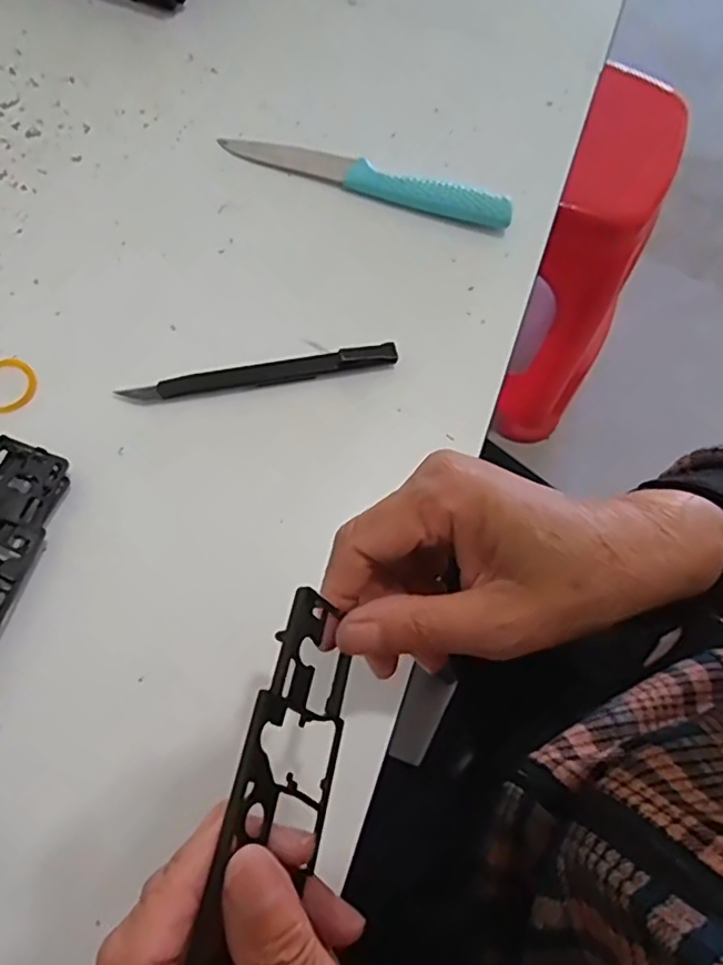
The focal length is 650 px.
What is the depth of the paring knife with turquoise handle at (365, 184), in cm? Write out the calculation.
Edge pixels: (219, 139), (512, 219)
Real span across the line of sight ~ 18.4 cm
Span in the image = sqrt((512 - 219)**2 + (219 - 139)**2) = 304 px
Distance = focal length * real span / span in the image = 650 * 18.4 / 304 = 39.3 cm
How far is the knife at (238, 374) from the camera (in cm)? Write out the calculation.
Edge pixels: (123, 398), (397, 353)
Real span across the line of sight ~ 14.8 cm
Span in the image = sqrt((397 - 123)**2 + (398 - 353)**2) = 278 px
Distance = focal length * real span / span in the image = 650 * 14.8 / 278 = 34.6 cm
